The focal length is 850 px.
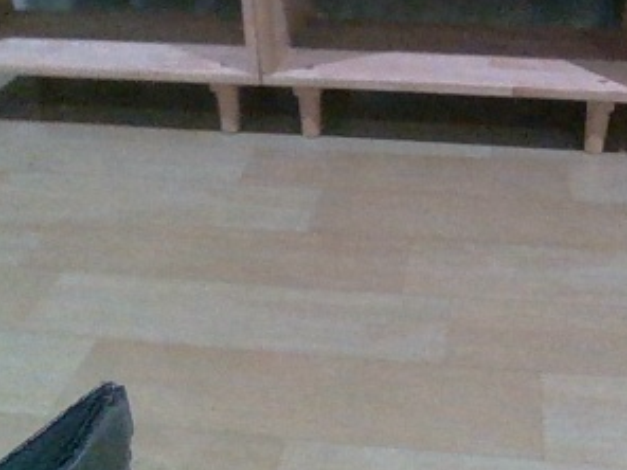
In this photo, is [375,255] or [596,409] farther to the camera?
[375,255]

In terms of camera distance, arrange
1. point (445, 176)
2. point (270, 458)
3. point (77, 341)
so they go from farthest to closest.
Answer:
point (445, 176) > point (77, 341) > point (270, 458)

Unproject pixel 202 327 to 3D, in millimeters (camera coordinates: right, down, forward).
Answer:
(-124, 104, 977)

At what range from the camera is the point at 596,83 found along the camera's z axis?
49.49 inches

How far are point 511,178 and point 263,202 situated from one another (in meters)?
0.362

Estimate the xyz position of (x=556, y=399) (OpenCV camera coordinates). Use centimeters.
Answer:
(24.9, 16.8, 84.5)

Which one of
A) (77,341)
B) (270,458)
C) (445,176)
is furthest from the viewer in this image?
(445,176)

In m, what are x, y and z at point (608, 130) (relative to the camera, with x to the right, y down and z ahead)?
(0.480, -0.171, 1.329)

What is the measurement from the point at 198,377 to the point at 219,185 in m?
0.413

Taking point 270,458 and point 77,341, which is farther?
point 77,341

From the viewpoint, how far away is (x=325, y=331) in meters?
0.955

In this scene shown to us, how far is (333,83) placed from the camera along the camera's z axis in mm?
1336

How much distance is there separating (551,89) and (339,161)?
0.341 meters

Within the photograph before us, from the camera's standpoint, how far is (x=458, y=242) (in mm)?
1090

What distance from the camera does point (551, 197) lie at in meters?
1.169

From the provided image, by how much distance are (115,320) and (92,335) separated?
0.034m

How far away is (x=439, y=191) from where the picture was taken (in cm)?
120.2

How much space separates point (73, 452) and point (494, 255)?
1009 mm

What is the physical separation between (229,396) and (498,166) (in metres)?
0.588

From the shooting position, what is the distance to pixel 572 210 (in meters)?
1.140

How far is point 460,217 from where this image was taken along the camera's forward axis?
1139mm

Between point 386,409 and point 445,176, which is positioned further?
point 445,176

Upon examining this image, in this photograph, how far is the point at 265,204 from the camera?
119.8cm
